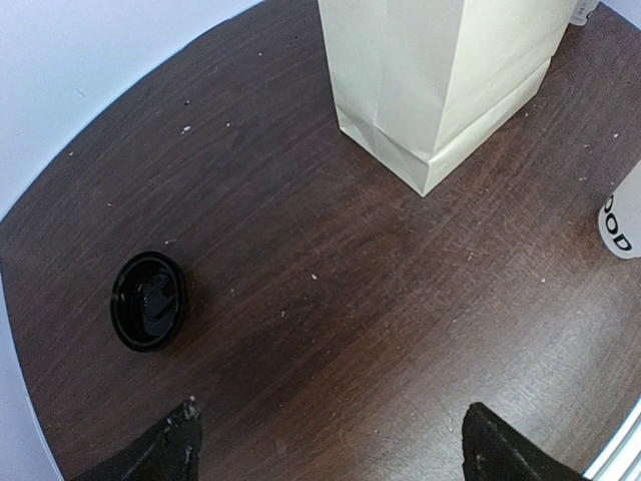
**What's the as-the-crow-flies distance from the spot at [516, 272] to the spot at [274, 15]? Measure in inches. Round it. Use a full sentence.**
The vector from the spot at [516, 272] to the spot at [274, 15] has a length of 18 in.

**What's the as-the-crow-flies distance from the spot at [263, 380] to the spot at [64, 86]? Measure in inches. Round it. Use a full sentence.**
The vector from the spot at [263, 380] to the spot at [64, 86] has a length of 19 in.

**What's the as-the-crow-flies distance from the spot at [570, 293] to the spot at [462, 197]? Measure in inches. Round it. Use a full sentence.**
The vector from the spot at [570, 293] to the spot at [462, 197] has a length of 5 in.

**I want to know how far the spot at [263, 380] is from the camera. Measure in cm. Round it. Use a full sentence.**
The spot at [263, 380] sits 25 cm from the camera.

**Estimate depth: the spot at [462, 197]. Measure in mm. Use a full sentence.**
From where the picture was taken, the spot at [462, 197] is about 280 mm away.

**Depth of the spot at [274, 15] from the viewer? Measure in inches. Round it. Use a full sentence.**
The spot at [274, 15] lies at roughly 16 in from the camera.

